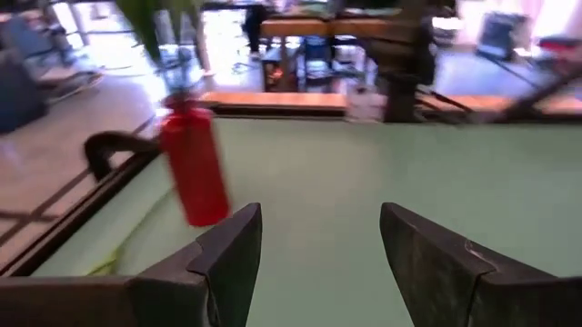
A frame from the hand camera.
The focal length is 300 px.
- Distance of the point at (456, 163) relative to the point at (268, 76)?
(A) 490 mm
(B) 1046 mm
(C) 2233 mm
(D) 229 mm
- (C)
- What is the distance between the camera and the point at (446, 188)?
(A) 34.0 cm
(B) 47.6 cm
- (A)
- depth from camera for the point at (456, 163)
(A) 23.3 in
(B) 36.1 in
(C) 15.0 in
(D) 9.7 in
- (C)
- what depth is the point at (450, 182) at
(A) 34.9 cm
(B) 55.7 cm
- (A)
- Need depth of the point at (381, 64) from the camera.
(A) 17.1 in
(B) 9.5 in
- (A)
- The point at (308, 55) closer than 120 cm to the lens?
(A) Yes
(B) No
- (B)
